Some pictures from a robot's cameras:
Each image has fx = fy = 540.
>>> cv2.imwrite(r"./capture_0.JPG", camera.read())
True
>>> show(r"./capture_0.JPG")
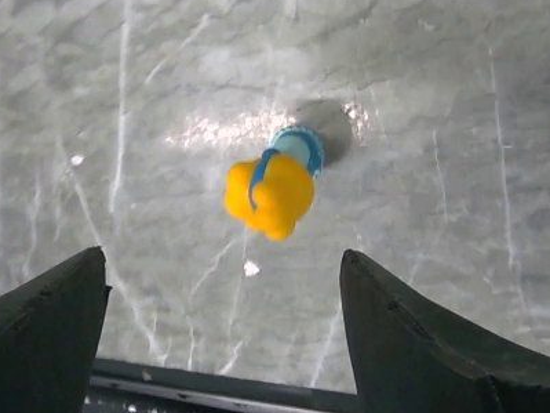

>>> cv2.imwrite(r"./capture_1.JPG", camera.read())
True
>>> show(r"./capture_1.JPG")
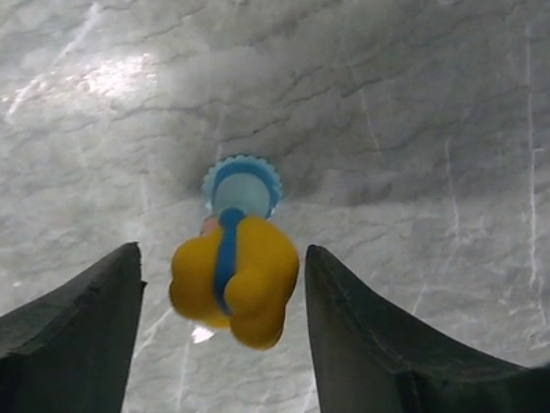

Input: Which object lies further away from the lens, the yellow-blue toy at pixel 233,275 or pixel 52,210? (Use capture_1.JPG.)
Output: Pixel 52,210
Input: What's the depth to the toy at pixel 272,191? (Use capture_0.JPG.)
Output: Around 188 mm
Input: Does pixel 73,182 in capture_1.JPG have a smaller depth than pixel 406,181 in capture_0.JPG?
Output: Yes
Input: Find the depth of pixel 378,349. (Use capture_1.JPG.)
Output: Around 78 mm
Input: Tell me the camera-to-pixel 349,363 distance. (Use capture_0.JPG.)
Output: Around 276 mm
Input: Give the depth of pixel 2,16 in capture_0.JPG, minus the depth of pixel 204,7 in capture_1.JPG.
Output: 118 mm
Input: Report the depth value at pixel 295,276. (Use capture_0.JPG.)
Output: Around 264 mm
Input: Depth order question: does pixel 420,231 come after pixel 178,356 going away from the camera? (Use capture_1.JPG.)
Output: No
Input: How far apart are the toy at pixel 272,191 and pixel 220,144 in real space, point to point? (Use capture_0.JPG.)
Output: Around 66 mm
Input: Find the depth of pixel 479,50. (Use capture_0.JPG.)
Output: Around 193 mm
